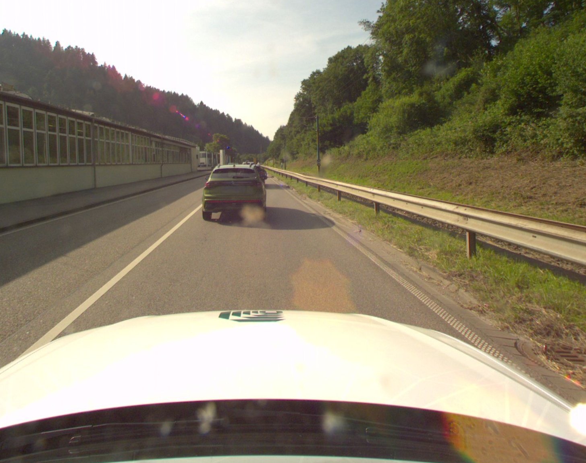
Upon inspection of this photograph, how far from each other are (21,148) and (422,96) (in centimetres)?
3985

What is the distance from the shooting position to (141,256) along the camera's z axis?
643 cm

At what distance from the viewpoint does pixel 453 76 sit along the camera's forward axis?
52095mm

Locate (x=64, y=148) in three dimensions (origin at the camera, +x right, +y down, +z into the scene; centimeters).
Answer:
(-1122, -392, 1750)

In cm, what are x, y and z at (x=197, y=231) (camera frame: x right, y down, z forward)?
(-224, 0, 887)

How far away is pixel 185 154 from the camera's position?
52.5m

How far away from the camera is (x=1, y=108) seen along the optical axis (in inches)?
604

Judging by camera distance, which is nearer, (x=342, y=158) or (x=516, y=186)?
(x=516, y=186)

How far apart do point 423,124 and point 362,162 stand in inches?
372

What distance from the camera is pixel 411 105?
1561 inches

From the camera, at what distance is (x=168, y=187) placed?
24709 mm

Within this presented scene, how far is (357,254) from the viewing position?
22.2 feet

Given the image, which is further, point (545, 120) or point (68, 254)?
point (545, 120)

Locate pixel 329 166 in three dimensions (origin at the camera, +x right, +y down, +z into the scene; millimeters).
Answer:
(5208, -9852, 59536)

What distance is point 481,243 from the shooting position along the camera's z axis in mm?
6826

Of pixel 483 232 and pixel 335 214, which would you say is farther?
pixel 335 214

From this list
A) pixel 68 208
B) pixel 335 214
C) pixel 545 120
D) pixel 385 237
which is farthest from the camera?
pixel 545 120

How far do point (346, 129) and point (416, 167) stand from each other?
1742 inches

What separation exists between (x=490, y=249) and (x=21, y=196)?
15.8m

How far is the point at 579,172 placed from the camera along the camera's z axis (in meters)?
17.2

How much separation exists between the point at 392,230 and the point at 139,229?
18.6 ft

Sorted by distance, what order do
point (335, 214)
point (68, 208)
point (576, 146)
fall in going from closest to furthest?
point (335, 214)
point (68, 208)
point (576, 146)

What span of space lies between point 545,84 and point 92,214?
23.1m
